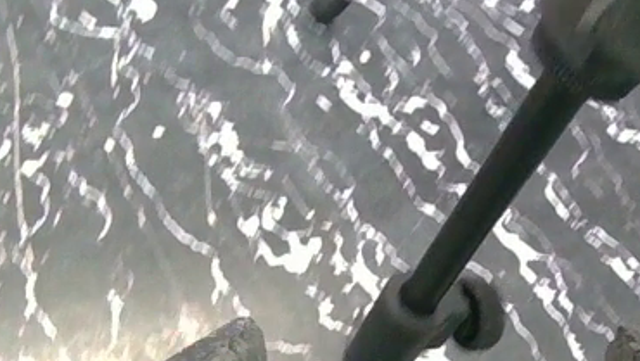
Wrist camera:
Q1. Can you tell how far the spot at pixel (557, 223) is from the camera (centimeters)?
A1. Approximately 45.6 cm

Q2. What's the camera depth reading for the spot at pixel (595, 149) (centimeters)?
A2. Approximately 51.3 cm

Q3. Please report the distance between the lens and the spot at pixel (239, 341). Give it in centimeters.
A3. Approximately 13.4 cm

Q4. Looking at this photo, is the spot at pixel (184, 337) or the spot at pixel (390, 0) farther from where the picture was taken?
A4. The spot at pixel (390, 0)

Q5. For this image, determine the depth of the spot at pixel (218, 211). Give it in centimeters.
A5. Approximately 39.7 cm

